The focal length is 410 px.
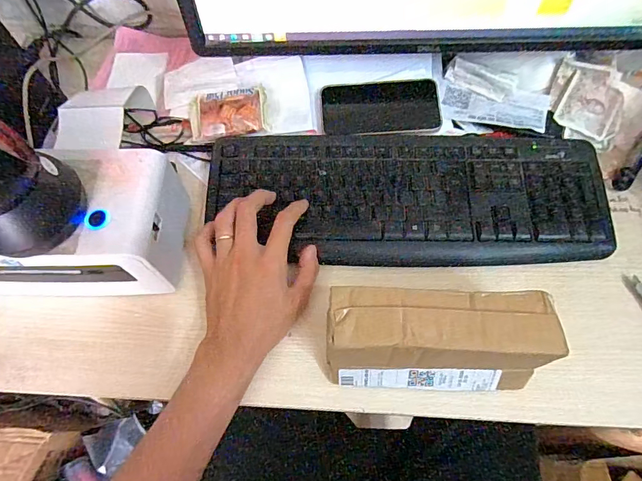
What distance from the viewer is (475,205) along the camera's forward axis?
0.453 m

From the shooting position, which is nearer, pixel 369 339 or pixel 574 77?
pixel 369 339

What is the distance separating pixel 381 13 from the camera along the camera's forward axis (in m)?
0.461

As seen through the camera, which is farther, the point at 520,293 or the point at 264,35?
the point at 264,35

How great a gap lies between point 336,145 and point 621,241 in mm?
344

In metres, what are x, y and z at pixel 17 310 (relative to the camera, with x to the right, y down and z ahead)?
(-0.329, 0.075, 0.441)

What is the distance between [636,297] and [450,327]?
25.0 cm

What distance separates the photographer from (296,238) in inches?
17.34

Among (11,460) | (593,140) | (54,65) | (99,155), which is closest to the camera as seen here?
(99,155)

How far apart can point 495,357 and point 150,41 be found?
62.4cm

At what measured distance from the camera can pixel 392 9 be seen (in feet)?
1.504

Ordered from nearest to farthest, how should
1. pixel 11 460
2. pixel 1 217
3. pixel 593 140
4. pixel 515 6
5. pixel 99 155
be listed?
pixel 1 217
pixel 99 155
pixel 515 6
pixel 593 140
pixel 11 460

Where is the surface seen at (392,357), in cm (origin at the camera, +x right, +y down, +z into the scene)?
(6.5, 10.7, 37.2)

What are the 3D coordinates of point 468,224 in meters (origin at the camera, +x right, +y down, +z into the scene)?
(0.162, -0.017, 0.446)

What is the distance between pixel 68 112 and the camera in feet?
1.530

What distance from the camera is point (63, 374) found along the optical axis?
416mm

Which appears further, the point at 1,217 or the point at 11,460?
the point at 11,460

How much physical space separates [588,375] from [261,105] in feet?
1.544

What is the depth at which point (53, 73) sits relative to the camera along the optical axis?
554 mm

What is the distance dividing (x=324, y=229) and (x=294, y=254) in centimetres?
4.3

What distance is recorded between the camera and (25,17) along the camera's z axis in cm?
60.9

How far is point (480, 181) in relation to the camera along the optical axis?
0.464 meters

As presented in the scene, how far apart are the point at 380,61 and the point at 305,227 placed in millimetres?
245
